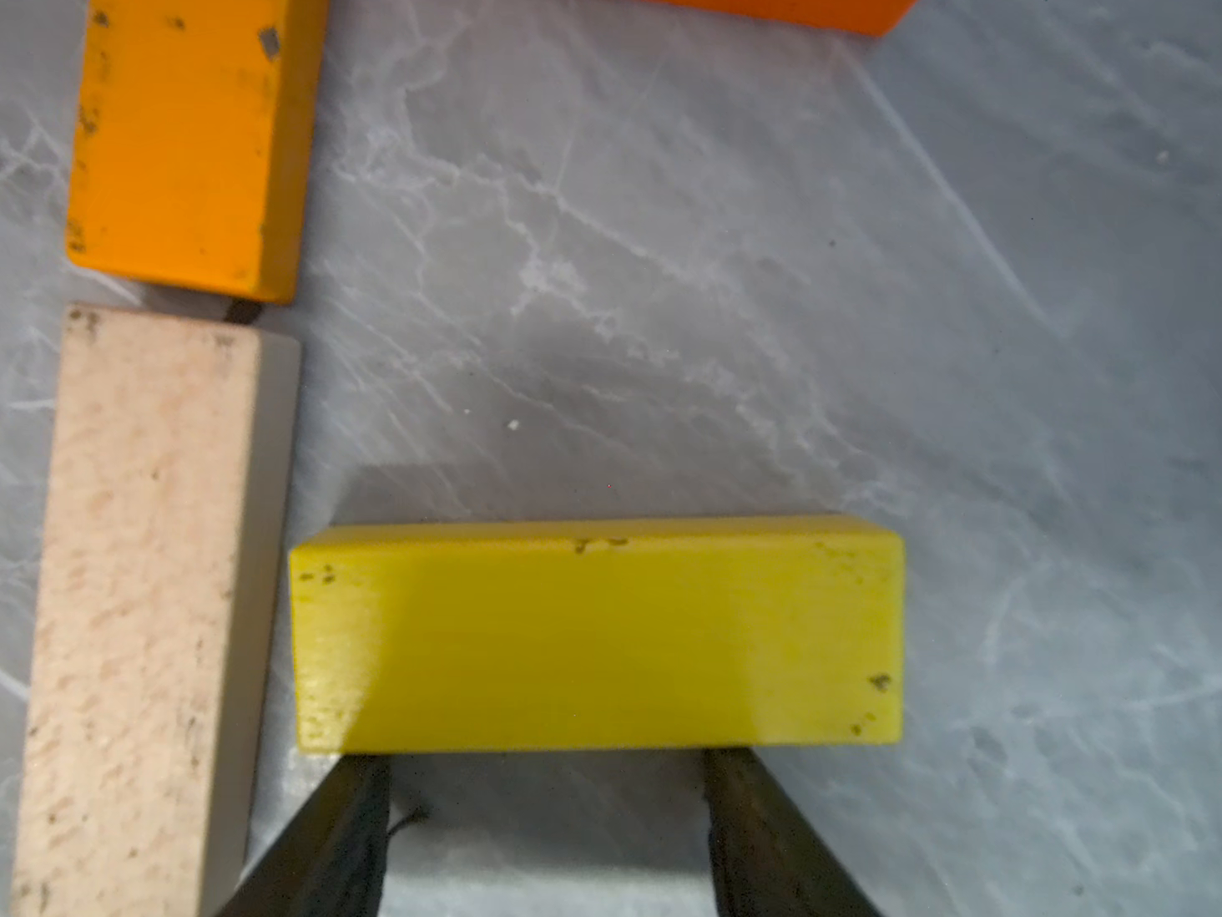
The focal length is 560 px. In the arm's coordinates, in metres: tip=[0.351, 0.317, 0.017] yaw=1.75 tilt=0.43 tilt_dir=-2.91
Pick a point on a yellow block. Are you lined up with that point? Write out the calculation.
Yellow block: at (598, 635)
Where the gripper would land: (555, 742)
Error right in the image: about 0.007 m
Error up in the image: about 0.025 m
Image right, in the arm's axes = (cos(yaw), sin(yaw)) = (cos(1.75), sin(1.75)) = (-0.178, 0.984)
Image up, in the arm's axes = (-sin(yaw), cos(yaw)) = (-0.984, -0.178)
Move = error right * image right + error up * image up = 0.007 * (-0.178, 0.984) + 0.025 * (-0.984, -0.178) = (-0.026, 0.002) m
New position = tip + move = (0.351, 0.317) + (-0.026, 0.002) = (0.325, 0.319) m
Distance to move = sqrt((-0.026)^2 + 0.002^2) = 0.026 m
Lined up (within 0.02 m)? 0.026 >= 0.02, so no
